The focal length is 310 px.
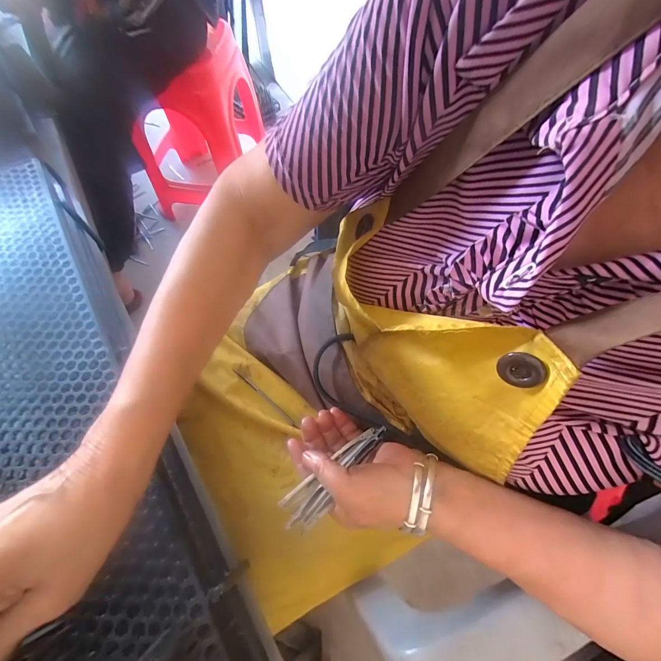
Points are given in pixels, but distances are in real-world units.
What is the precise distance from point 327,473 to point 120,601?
16.0 cm

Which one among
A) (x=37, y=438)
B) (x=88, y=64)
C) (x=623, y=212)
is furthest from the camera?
(x=88, y=64)

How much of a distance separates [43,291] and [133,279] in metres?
0.736

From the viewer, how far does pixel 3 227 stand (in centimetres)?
33.0

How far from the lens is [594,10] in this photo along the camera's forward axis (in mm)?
120

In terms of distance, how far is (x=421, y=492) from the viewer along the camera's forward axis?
23.0 centimetres

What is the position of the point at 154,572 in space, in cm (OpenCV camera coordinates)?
(-12.2, 16.7, 21.6)

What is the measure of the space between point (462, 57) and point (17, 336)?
403 mm

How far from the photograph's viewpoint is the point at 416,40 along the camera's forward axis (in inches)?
5.97

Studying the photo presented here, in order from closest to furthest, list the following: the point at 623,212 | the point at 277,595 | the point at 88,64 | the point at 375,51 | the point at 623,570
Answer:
the point at 623,212
the point at 375,51
the point at 623,570
the point at 277,595
the point at 88,64

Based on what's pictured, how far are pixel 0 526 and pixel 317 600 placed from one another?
30.6cm

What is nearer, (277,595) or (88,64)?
(277,595)

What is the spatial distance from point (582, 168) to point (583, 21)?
2.29 inches

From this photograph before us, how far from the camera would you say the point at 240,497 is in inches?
13.22

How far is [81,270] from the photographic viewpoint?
31.7 centimetres

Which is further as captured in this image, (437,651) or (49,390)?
(49,390)

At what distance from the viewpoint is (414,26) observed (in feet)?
0.488

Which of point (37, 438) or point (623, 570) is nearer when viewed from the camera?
point (623, 570)

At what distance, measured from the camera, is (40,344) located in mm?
285

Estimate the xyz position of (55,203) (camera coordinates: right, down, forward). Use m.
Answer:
(-0.306, -0.142, 0.347)

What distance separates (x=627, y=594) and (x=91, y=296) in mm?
469

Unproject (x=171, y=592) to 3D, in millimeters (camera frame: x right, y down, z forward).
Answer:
(-108, 178, 212)

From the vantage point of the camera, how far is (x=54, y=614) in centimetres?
15.0
